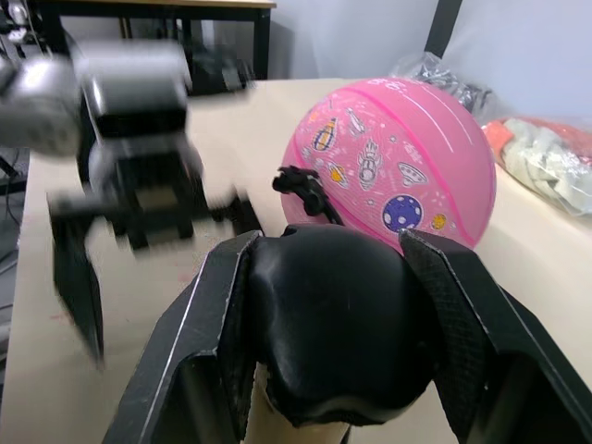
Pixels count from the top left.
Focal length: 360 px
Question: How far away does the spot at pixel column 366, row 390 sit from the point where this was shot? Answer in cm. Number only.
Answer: 6.4

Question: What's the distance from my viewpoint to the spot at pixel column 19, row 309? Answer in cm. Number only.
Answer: 27.2

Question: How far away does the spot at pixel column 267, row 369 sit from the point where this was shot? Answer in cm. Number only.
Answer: 6.6

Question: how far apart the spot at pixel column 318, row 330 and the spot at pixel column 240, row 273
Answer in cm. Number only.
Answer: 2.0

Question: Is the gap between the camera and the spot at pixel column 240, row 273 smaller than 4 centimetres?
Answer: no

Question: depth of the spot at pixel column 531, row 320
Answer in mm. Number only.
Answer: 61

